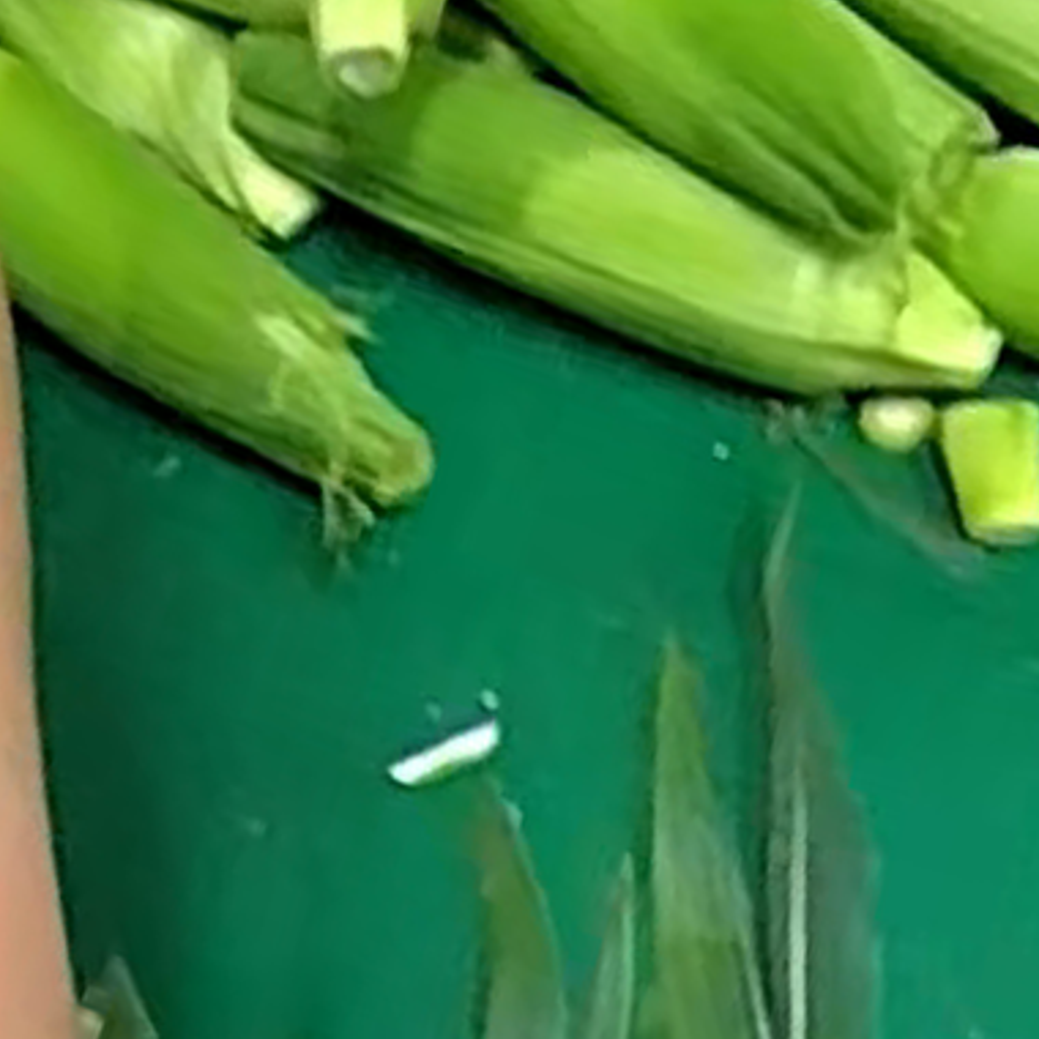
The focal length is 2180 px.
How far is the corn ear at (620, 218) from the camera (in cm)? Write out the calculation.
Endpoints: (235, 43), (975, 389)
Real span ~ 23.4 cm
Apparent span = sqrt((975 - 235)**2 + (389 - 43)**2) = 817 px
Distance = focal length * real span / apparent span = 2180 * 23.4 / 817 = 62.4 cm
